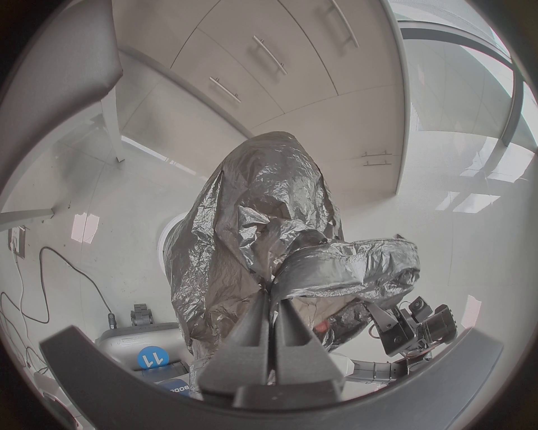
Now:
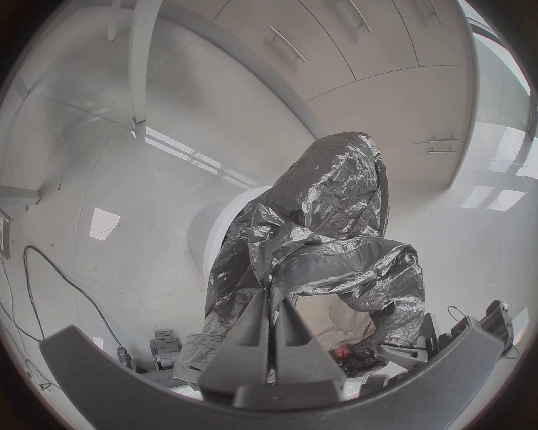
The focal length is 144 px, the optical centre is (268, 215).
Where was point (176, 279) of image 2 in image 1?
[149, 267]
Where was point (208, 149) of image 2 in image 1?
[169, 177]
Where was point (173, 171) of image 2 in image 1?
[145, 194]
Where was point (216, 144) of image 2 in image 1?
[175, 172]
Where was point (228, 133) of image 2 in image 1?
[185, 162]
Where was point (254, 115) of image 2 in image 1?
[206, 144]
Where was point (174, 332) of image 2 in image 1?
[148, 305]
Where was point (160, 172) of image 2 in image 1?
[137, 195]
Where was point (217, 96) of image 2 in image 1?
[176, 133]
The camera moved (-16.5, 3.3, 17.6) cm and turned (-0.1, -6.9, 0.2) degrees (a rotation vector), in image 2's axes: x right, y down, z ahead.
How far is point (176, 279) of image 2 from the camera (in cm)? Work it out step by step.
In image 1: (149, 267)
Lens distortion: too large to triangulate
Estimated depth ≈ 32.4 cm
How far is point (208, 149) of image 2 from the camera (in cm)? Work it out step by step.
In image 1: (169, 177)
Lens distortion: too large to triangulate
Estimated depth ≈ 37.1 cm
